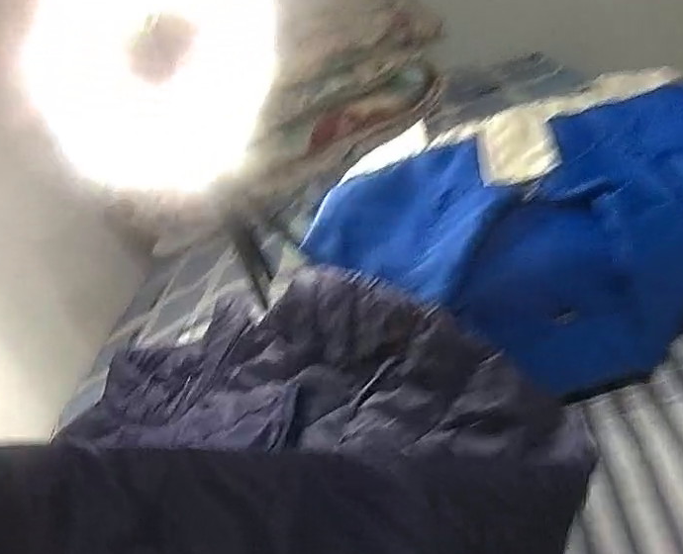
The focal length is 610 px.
- the bright blue jacket seen at x=566, y=246 / the surface at x=444, y=173 distance: 6 inches
- depth at the bright blue jacket seen at x=566, y=246: 14 inches
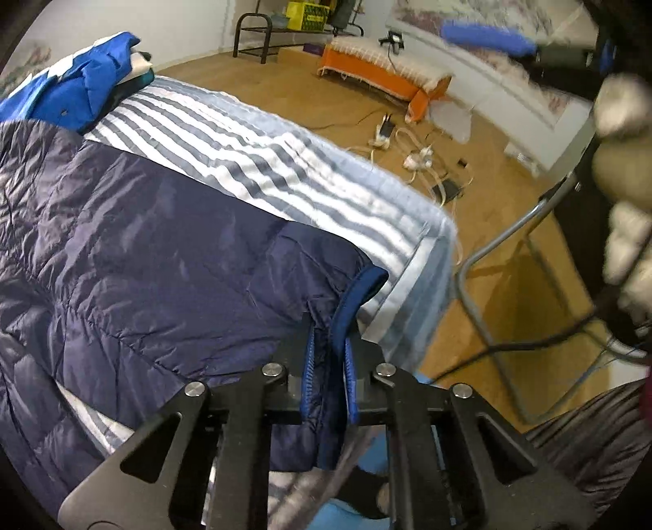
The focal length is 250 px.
- the striped mattress seen at x=285, y=163 / the navy jacket seen at x=135, y=245 distance: 6 inches
- depth at the striped mattress seen at x=285, y=163: 9 inches
